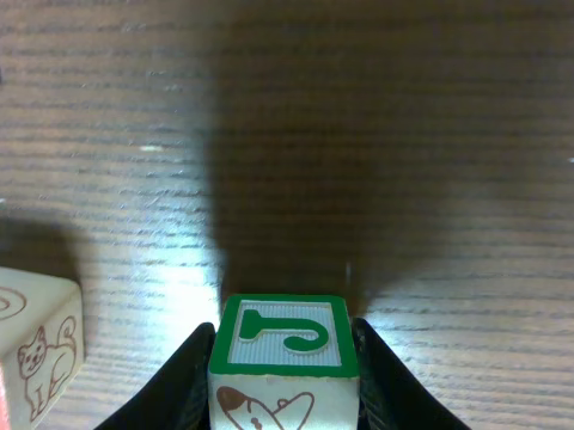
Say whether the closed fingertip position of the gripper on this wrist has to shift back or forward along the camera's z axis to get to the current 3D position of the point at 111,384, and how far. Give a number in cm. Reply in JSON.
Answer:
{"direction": "forward", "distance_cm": 2.0}

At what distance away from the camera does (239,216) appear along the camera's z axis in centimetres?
9.4

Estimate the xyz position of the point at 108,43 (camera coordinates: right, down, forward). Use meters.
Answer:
(-0.038, -0.037, 0.082)

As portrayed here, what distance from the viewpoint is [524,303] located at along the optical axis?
96mm

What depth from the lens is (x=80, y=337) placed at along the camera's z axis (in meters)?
0.108

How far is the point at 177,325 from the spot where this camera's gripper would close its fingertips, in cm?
3.0

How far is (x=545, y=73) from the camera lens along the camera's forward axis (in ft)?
0.257

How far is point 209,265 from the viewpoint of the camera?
0.324 ft

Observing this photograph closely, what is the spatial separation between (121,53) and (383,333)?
0.302ft

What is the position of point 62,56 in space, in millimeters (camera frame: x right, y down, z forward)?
(-49, -35, 83)

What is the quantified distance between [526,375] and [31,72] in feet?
0.471

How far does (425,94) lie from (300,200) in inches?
1.37

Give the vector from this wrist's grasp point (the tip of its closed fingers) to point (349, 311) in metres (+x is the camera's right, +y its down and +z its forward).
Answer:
(0.019, -0.010, 0.006)

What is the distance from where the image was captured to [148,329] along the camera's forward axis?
10.7cm

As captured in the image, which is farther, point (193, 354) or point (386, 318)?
point (386, 318)

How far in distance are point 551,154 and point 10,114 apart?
122 mm

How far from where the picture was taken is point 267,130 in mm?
86

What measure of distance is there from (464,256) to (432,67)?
0.144 ft

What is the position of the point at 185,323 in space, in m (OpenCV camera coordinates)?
(-0.028, 0.030, 0.106)

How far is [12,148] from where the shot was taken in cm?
9.1

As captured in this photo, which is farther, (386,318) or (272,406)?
(386,318)

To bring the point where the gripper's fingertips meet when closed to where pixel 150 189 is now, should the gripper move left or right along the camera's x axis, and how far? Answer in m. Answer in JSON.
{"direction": "left", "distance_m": 0.030}

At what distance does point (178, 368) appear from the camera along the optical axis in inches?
2.72
